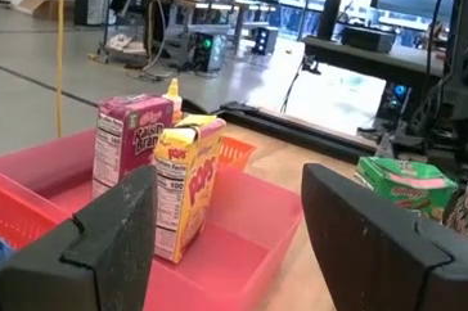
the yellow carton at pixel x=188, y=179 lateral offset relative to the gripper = Left by 0.011 metres
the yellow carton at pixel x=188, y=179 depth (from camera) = 0.351 metres
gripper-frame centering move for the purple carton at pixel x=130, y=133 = Left by 0.067 metres; down by 0.105 metres
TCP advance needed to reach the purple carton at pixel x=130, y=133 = 0.269 metres
